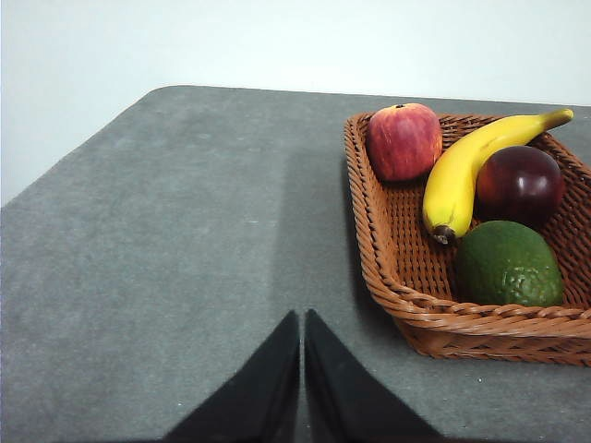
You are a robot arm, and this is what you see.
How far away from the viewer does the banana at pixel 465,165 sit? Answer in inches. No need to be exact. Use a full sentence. The range from the camera to the banana at pixel 465,165 is 14 inches.
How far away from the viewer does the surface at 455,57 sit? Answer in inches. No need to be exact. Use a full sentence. The range from the camera to the surface at 455,57 is 26 inches.
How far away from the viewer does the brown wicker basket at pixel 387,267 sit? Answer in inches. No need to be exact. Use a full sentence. The range from the camera to the brown wicker basket at pixel 387,267 is 9 inches.
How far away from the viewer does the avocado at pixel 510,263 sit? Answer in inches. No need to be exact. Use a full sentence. The range from the camera to the avocado at pixel 510,263 is 10 inches.
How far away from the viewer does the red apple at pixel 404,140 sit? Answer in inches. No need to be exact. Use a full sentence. The range from the camera to the red apple at pixel 404,140 is 15 inches.
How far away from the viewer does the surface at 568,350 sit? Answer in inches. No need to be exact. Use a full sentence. The range from the camera to the surface at 568,350 is 9 inches.
